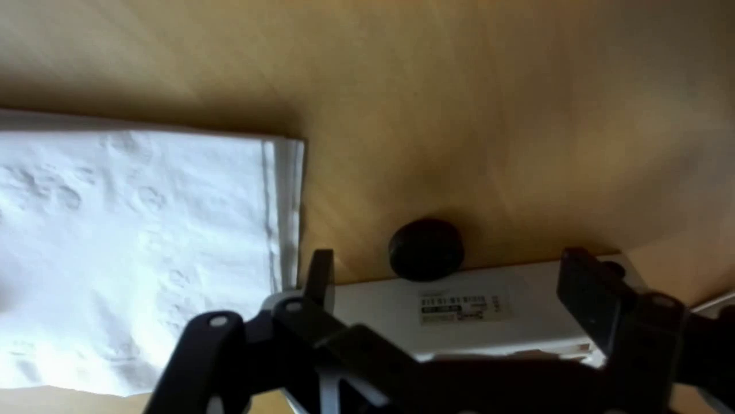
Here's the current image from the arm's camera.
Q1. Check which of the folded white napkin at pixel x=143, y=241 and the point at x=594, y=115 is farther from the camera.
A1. The folded white napkin at pixel x=143, y=241.

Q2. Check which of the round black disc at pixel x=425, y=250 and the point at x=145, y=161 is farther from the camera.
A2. The round black disc at pixel x=425, y=250.

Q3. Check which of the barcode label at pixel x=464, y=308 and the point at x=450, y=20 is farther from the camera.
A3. The barcode label at pixel x=464, y=308.

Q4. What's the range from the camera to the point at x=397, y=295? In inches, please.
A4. Close to 7.2 inches.

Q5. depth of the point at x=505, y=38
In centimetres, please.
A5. I'd say 11.8 centimetres.

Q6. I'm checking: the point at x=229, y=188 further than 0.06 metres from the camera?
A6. Yes.

